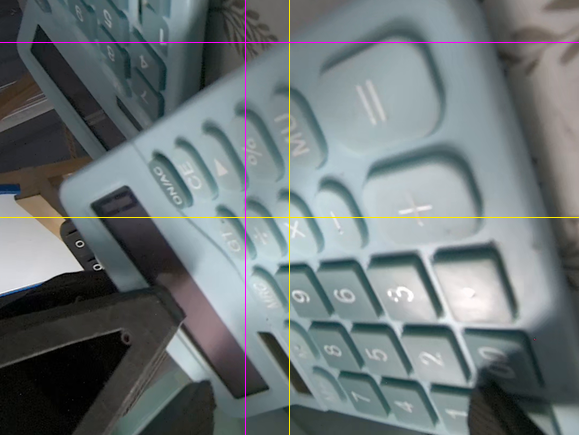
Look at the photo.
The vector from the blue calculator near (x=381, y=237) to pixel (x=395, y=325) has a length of 2.7 cm.
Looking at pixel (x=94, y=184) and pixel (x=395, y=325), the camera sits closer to pixel (x=395, y=325).
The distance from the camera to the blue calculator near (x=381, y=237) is 8.0 cm.
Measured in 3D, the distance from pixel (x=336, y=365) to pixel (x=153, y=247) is 7.7 cm.
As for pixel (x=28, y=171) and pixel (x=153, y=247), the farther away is pixel (x=28, y=171).
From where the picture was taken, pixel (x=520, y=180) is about 5.7 cm away.
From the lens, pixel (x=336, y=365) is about 12.2 cm away.
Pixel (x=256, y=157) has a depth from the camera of 9.0 cm.
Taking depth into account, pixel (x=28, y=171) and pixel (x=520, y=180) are 31.4 cm apart.
